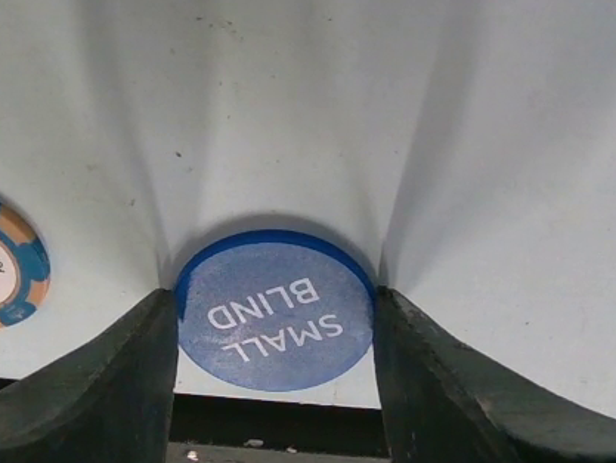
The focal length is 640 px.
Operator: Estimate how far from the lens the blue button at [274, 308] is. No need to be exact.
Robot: 145 millimeters
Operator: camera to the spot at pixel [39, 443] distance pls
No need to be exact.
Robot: 61 millimeters
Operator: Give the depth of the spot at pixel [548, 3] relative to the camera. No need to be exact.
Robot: 111 millimeters
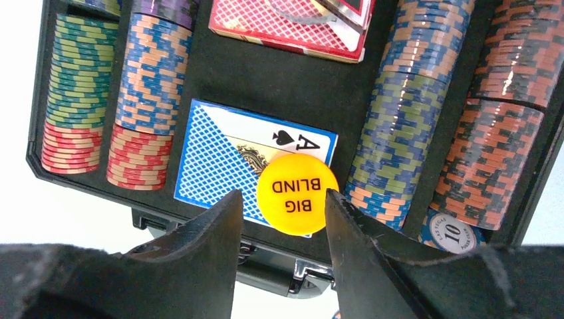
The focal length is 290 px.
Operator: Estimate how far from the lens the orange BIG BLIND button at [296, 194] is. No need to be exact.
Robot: 166 millimeters
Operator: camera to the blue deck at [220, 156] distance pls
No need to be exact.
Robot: 173 millimeters
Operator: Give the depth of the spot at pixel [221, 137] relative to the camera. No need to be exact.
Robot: 172 millimeters
